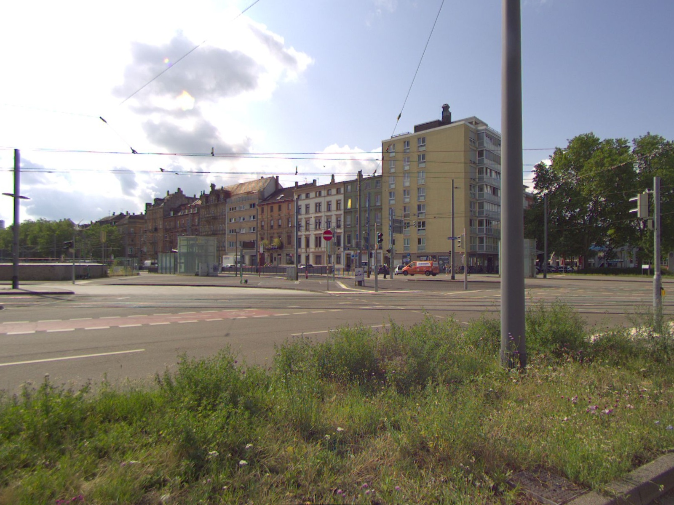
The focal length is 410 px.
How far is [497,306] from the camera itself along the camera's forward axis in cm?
531

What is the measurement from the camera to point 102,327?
9151 millimetres

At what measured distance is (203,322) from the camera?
1017 cm

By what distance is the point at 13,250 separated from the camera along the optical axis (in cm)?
2155

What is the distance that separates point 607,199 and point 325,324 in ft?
196

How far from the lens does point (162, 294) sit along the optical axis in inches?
725

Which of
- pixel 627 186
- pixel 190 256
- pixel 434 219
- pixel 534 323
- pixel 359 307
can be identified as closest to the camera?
pixel 534 323

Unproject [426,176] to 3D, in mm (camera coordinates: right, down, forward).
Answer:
(14816, -11935, 68654)

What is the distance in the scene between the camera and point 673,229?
2294 inches

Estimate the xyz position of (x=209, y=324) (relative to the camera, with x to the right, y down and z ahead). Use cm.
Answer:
(-301, 164, 973)

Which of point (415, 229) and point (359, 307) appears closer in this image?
point (359, 307)

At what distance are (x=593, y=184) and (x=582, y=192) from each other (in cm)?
265

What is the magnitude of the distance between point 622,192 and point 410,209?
29.6 m

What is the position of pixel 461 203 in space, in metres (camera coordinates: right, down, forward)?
(19.33, -7.22, 64.68)

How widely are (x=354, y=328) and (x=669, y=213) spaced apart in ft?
208

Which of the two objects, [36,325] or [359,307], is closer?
[36,325]

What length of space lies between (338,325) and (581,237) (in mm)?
65536

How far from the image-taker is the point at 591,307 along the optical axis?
44.9 feet

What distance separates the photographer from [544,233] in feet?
197

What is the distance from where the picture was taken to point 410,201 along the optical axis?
70.7 metres

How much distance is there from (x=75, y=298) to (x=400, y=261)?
1903 inches

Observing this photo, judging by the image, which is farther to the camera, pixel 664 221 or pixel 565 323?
pixel 664 221

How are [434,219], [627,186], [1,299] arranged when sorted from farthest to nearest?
[434,219], [627,186], [1,299]
